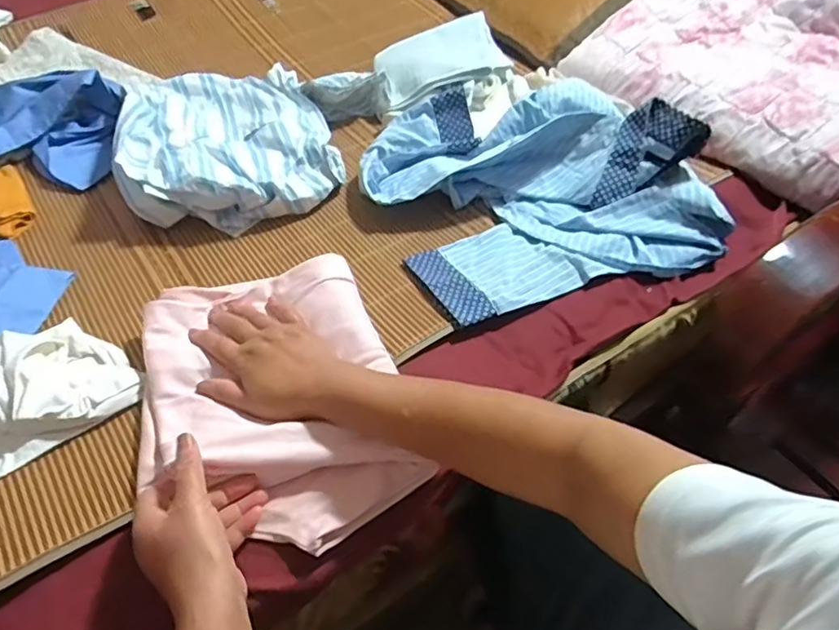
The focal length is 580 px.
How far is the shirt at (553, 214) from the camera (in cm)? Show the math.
Edges: (370, 200), (720, 200)
Physical size: about 43.3 cm
Size in pixels = 720 - 370 = 350 px
Distance from the camera = focal length * physical size / size in pixels = 580 * 43.3 / 350 = 71.8 cm
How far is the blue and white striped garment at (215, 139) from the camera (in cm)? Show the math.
Edges: (111, 166), (345, 166)
Physical size: about 31.9 cm
Size in pixels = 345 - 111 = 234 px
Distance from the camera = focal length * physical size / size in pixels = 580 * 31.9 / 234 = 79.1 cm
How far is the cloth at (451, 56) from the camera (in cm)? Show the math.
Edges: (375, 85), (494, 39)
Physical size: about 19.9 cm
Size in pixels = sqrt((494 - 375)^2 + (85 - 39)^2) = 128 px
Distance from the camera = focal length * physical size / size in pixels = 580 * 19.9 / 128 = 90.2 cm
